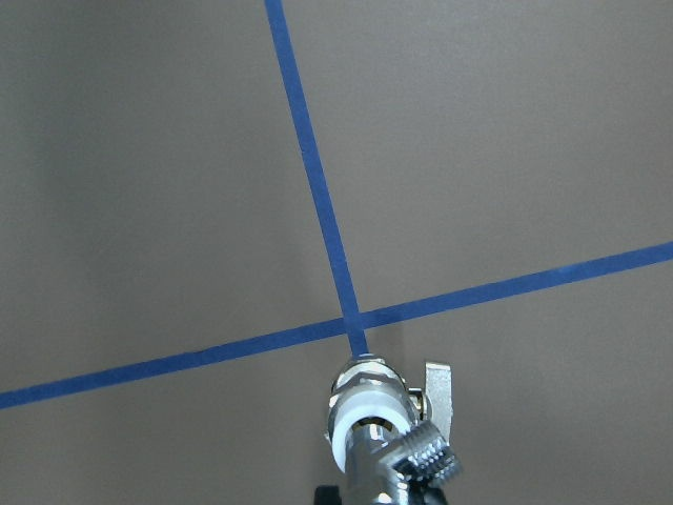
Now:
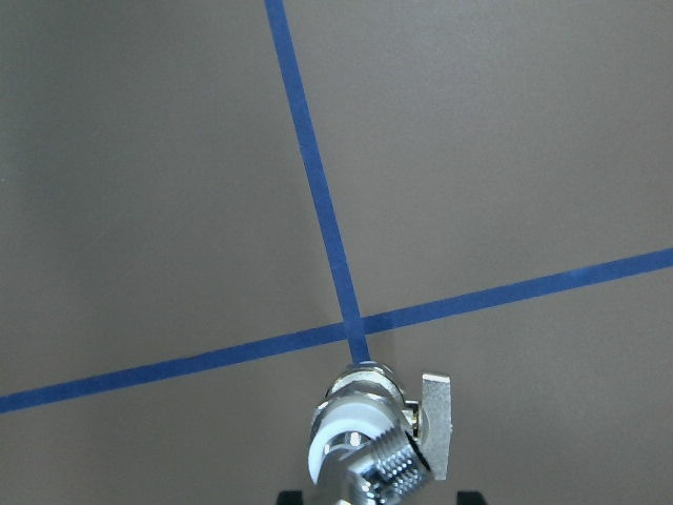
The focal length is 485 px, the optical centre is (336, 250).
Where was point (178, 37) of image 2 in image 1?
[186, 50]
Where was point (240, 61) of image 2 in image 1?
[244, 72]
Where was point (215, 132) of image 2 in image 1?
[221, 139]
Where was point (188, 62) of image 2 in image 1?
[196, 73]
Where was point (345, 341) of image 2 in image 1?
[345, 335]
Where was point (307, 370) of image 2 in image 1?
[310, 363]
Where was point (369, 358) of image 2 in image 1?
[368, 351]
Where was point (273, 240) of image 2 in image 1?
[277, 240]
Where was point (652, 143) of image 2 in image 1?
[635, 146]
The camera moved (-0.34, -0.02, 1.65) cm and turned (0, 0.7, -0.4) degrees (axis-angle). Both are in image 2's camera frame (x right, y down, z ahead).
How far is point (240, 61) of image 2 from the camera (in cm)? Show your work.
Match in image 1: (244, 72)
Lens distortion: small
Corrected for the turn = (244, 72) rotated by (0, -0.7, 0.4) degrees = (239, 71)
Shift in y = 71 - 61 = 10 px
Pixels from centre = 71 - 250 = -179 px
Depth = (focal length * move down - pixels from centre * move ahead) / shift = (485 * (-0.02) - (-179) * 1.65) / 10 = (-9.7 - (-295.35)) / 10 = 285.65 / 10 = 28.6 cm
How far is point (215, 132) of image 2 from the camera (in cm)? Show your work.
Match in image 1: (221, 139)
Lens distortion: small
Corrected for the turn = (221, 139) rotated by (0, -0.7, 0.4) degrees = (216, 138)
Shift in y = 138 - 132 = 6 px, too small to triangulate
Depth ≈ 27.8 cm
